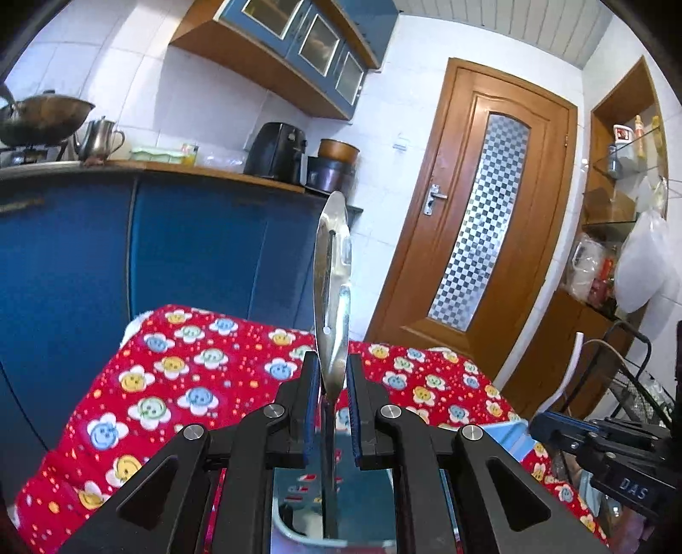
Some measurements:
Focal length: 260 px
- quick q: the metal knife at (331,281) farther from cam than the surface at (154,440)? Write 1 for yes and 0 for no.
- 0
- Quick one: the surface at (383,413) nearer the lens than the surface at (372,272)? Write 1 for yes and 0 for no.
- 1
- Could you work out the distance between the metal knife at (331,281) and the surface at (435,81)? A rough figure will do.
- 1704 mm
- Depth of the surface at (435,81) from the viewer? A rough figure will do.
- 1110 mm
- Along the viewing direction, how far away is the surface at (328,164)? A rough figure will do.
- 1249 mm
- Taking the surface at (166,186) as the closer one, how much farther is the surface at (412,111)? A rough figure will do.
- 774 mm
- Could you tell me how far apart the surface at (412,111) and the surface at (328,164) really are? A rough figure will do.
- 621 mm
